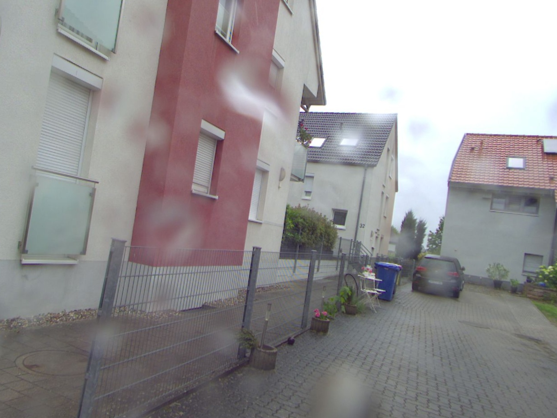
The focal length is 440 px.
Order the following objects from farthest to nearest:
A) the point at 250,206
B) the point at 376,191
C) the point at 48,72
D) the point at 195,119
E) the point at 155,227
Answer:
the point at 376,191 → the point at 250,206 → the point at 195,119 → the point at 155,227 → the point at 48,72

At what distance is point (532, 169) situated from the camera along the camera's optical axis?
28.0m

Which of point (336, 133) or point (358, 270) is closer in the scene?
point (358, 270)

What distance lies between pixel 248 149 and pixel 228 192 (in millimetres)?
1179

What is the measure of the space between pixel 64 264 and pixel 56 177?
1.14 meters

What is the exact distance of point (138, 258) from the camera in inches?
277

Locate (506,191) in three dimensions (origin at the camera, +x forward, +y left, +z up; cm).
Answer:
(2708, -1312, 99)

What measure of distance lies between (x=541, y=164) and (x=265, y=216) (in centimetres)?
2298

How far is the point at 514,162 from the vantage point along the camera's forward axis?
99.2 ft

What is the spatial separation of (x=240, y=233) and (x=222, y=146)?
2.05 meters

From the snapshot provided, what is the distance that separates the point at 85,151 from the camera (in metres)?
6.22

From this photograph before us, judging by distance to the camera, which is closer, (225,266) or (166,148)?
(166,148)

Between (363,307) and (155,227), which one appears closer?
(155,227)

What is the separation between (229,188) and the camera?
897cm

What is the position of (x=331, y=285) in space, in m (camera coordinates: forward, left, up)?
(9.06, -1.05, -1.48)

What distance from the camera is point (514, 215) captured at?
27153 mm

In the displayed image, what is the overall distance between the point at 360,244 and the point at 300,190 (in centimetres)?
472

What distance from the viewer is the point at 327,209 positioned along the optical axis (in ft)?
86.2

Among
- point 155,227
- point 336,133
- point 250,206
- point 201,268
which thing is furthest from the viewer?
point 336,133

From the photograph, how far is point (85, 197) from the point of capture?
6124mm

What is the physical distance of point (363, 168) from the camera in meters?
25.8

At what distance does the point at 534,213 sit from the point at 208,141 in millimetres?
24575

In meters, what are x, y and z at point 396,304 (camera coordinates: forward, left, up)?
(13.23, -3.38, -2.67)
